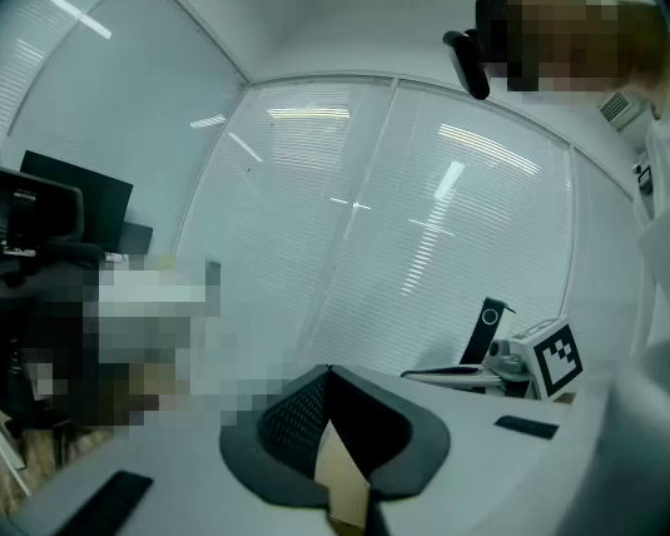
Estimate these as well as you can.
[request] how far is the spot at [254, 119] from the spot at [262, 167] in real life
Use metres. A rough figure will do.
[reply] The distance is about 0.47 m.
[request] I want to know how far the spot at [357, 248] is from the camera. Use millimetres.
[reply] Its depth is about 888 mm.
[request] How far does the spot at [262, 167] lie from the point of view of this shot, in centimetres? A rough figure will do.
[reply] Roughly 105 cm from the viewpoint.
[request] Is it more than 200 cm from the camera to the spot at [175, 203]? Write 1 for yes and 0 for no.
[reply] 0
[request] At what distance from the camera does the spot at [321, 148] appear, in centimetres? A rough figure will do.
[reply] Maybe 97 cm.
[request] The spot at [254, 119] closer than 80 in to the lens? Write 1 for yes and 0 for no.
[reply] 1
